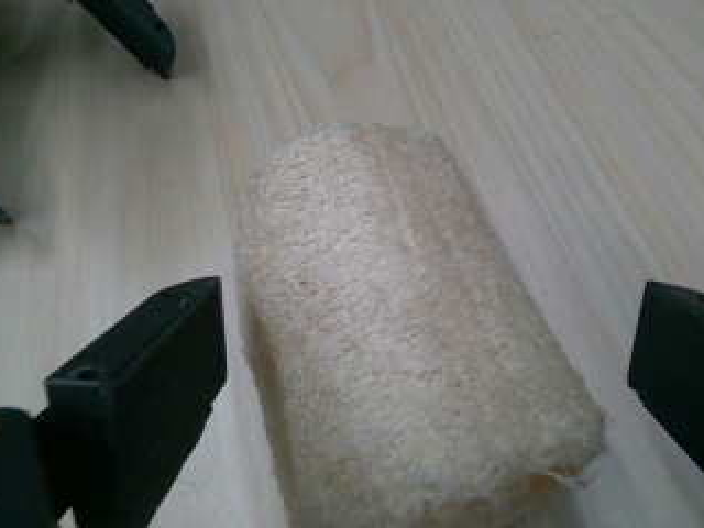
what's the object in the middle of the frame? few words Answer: a beige loofah sponge
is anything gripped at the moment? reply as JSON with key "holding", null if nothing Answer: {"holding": null}
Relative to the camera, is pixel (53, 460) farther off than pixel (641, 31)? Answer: No.
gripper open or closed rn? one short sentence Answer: The gripper is open.
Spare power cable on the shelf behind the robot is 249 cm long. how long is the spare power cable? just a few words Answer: 249 cm
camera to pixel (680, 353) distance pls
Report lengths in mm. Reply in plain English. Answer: By my estimate, pixel (680, 353) is 76 mm from the camera.
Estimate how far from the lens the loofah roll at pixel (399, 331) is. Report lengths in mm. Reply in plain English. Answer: The camera is separated from the loofah roll at pixel (399, 331) by 81 mm.
